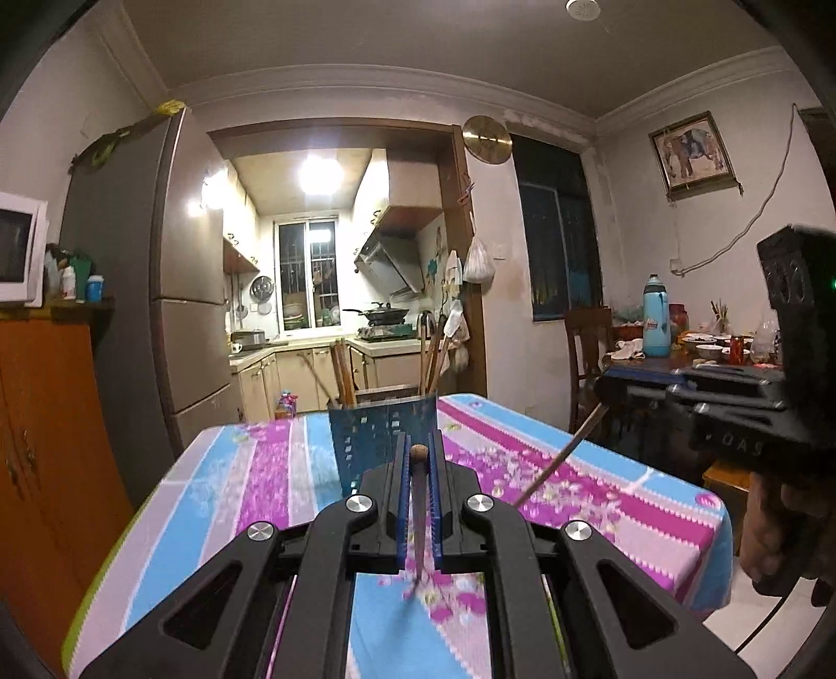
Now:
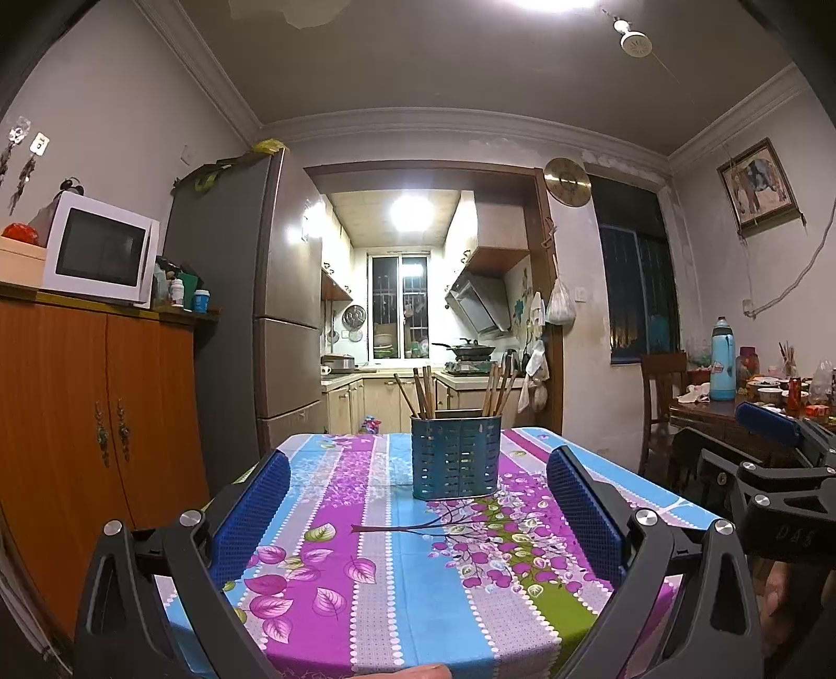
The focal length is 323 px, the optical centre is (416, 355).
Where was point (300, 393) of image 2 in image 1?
[208, 378]
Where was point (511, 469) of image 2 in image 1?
[450, 448]
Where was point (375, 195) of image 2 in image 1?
[281, 157]
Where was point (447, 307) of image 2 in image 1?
[357, 271]
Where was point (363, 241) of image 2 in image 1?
[269, 208]
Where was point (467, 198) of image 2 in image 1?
[378, 156]
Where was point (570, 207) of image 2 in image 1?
[488, 164]
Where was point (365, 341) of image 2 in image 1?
[274, 313]
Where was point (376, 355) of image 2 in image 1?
[287, 327]
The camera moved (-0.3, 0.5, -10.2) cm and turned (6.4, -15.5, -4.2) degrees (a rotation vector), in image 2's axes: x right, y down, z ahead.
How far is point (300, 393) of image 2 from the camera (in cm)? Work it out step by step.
Same point in image 1: (208, 378)
Lens distortion: too large to triangulate
Depth by eye ≈ 126.5 cm
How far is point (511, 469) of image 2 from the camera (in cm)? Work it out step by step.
Same point in image 1: (450, 448)
Lens distortion: too large to triangulate
Depth by eye ≈ 61.4 cm
